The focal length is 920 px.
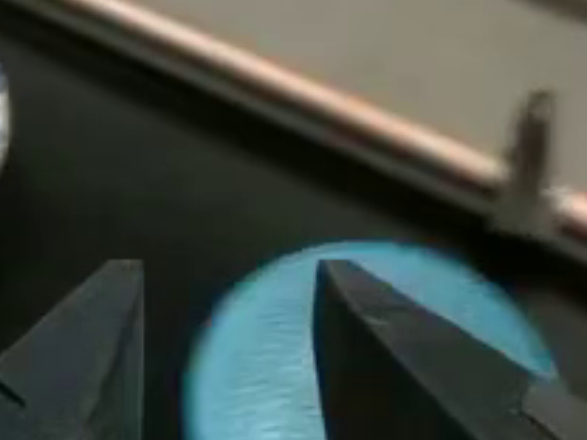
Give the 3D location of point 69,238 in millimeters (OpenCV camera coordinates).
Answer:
(-91, 7, 362)

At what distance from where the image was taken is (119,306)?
0.09m

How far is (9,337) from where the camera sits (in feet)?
1.11

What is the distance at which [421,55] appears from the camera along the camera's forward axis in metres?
1.50

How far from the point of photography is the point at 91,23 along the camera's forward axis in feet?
1.35

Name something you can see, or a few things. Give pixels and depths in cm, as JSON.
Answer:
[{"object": "blue bowl", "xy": [261, 401], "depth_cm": 28.7}]

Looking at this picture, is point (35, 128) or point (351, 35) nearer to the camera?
point (35, 128)

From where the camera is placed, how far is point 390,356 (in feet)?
0.27

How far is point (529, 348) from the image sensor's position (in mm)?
306

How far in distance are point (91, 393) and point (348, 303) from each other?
0.03 metres

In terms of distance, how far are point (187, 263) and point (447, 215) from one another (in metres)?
0.10

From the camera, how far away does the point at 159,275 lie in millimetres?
358

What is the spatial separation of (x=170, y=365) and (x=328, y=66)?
1.18 m

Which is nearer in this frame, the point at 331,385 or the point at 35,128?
the point at 331,385

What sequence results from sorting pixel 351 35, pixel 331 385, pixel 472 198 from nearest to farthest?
1. pixel 331 385
2. pixel 472 198
3. pixel 351 35

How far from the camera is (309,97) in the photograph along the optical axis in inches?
15.66

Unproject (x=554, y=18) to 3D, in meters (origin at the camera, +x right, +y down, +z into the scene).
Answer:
(0.424, -0.336, 1.566)

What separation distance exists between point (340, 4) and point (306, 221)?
1.23 meters
